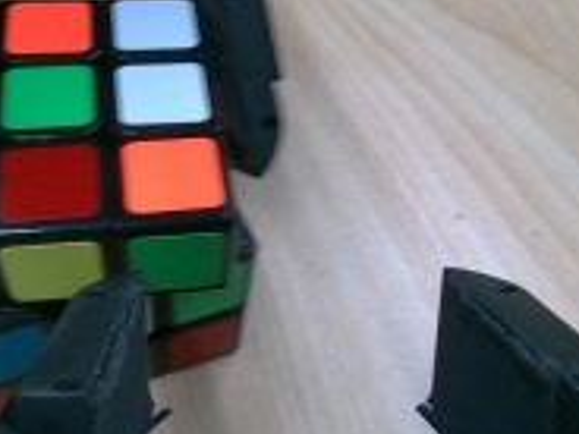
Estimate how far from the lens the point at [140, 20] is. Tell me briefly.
Close to 11.1 cm.
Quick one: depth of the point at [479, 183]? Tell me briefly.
Estimated at 19.2 cm.
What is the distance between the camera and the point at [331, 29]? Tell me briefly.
It's roughly 22.6 cm from the lens.
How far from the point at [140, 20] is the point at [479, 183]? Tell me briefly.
About 11.3 cm.
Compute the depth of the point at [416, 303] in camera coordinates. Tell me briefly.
Its depth is about 16.5 cm.
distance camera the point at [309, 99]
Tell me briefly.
Maybe 20.5 cm.
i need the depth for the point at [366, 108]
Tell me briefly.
Close to 20.5 cm.
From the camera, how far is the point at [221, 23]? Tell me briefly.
About 13.9 cm.
